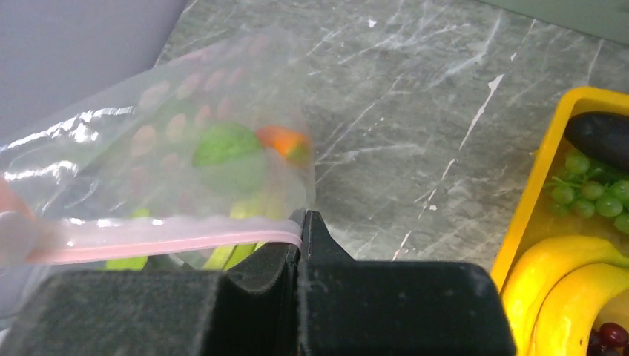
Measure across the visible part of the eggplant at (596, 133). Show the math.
Real span: about 4.5 cm
Edges: (596, 112), (596, 160)
Span in pixels = 160 - 112 = 48 px
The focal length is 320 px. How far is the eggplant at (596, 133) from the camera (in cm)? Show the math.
Distance from the camera = focal length * real span / span in pixels = 320 * 4.5 / 48 = 30.0 cm
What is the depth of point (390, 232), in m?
0.396
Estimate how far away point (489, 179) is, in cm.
36.7
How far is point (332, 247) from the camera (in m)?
0.096
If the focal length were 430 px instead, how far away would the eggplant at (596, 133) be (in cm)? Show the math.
Distance from the camera = focal length * real span / span in pixels = 430 * 4.5 / 48 = 40.3 cm
